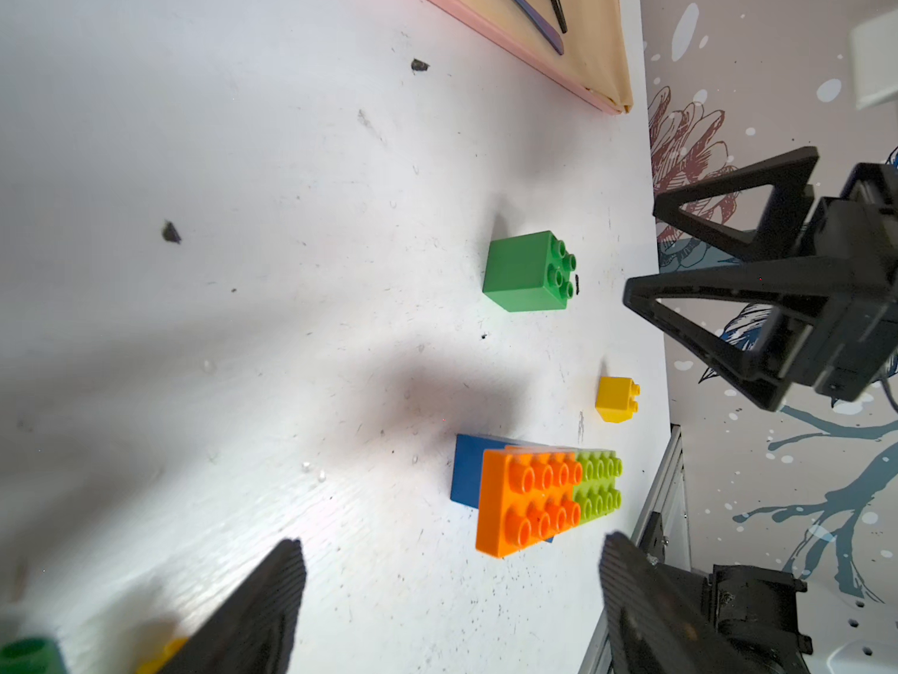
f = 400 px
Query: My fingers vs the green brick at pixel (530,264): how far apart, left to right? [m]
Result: 0.045 meters right
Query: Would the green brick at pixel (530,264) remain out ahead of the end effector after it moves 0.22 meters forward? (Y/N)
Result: N
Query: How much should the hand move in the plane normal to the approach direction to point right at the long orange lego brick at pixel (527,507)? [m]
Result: 0.029 meters right and 0.035 meters down
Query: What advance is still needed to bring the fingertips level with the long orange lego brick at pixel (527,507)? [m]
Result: 0.041 meters
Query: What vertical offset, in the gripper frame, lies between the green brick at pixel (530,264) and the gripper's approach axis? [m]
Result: 0.019 meters up
